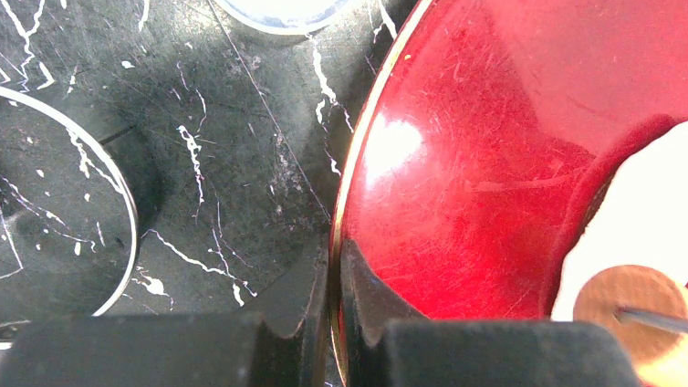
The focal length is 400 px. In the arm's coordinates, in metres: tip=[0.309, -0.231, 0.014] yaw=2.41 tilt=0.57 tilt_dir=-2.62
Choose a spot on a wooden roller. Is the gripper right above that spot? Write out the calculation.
Wooden roller: at (683, 363)
Where the gripper would land: (333, 245)
Gap right in the image: about 0.078 m
Gap up in the image: about -0.006 m
Image right, in the arm's axes = (cos(yaw), sin(yaw)) = (cos(2.41), sin(2.41)) = (-0.744, 0.668)
Image up, in the arm's axes = (-sin(yaw), cos(yaw)) = (-0.668, -0.744)
Move = gap right * image right + gap up * image up = 0.078 * (-0.744, 0.668) + (-0.006) * (-0.668, -0.744) = (-0.054, 0.057) m
Target = tip + move = (0.309, -0.231) + (-0.054, 0.057) = (0.255, -0.174) m
Length of the move = sqrt((-0.054)^2 + 0.057^2) = 0.079 m
Lined up (within 0.02 m)? 0.079 >= 0.02, so no
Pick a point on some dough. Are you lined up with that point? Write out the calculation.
Dough: at (660, 226)
Where the gripper would land: (333, 245)
Gap right in the image: about 0.149 m
Gap up in the image: about -0.002 m
Image right, in the arm's axes = (cos(yaw), sin(yaw)) = (cos(2.41), sin(2.41)) = (-0.744, 0.668)
Image up, in the arm's axes = (-sin(yaw), cos(yaw)) = (-0.668, -0.744)
Move = gap right * image right + gap up * image up = 0.149 * (-0.744, 0.668) + (-0.002) * (-0.668, -0.744) = (-0.110, 0.101) m
Target = tip + move = (0.309, -0.231) + (-0.110, 0.101) = (0.199, -0.130) m
Length of the move = sqrt((-0.110)^2 + 0.101^2) = 0.149 m
Lined up (within 0.02 m)? 0.149 >= 0.02, so no
